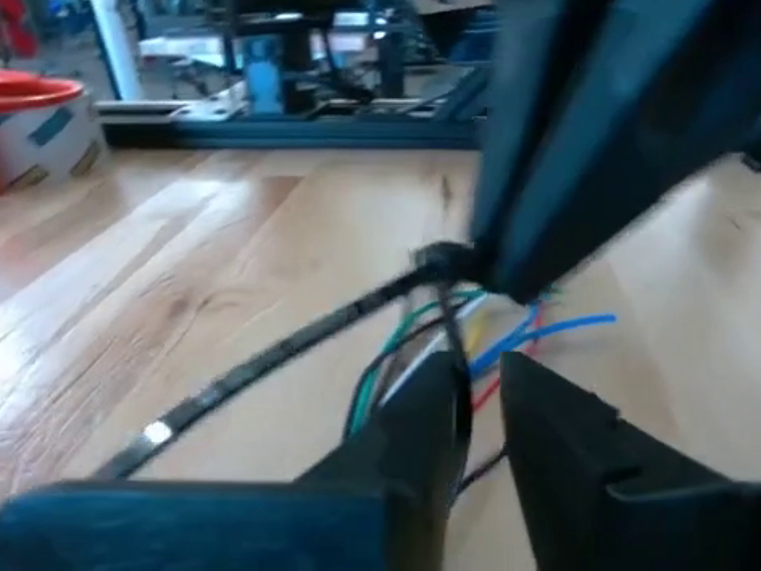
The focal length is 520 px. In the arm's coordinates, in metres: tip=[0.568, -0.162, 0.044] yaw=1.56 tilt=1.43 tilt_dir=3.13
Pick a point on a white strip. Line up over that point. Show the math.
White strip: pixel (471, 307)
Going straight down, the gripper lands at: (474, 376)
Offset right in the picture: about 0.009 m
Offset up in the picture: about 0.100 m
Picture right, in the arm's axes = (cos(yaw), sin(yaw)) = (cos(1.56), sin(1.56)) = (0.011, 1.000)
Picture up, in the arm's axes = (-sin(yaw), cos(yaw)) = (-1.000, 0.011)
Move = offset right * picture right + offset up * picture up = 0.009 * (0.011, 1.000) + 0.100 * (-1.000, 0.011) = (-0.100, 0.010) m
Target = tip + move = (0.568, -0.162) + (-0.100, 0.010) = (0.468, -0.152) m
Distance to move = sqrt((-0.100)^2 + 0.010^2) = 0.100 m
Lined up before moving (within 0.02 m)? 0.100 >= 0.02, so no
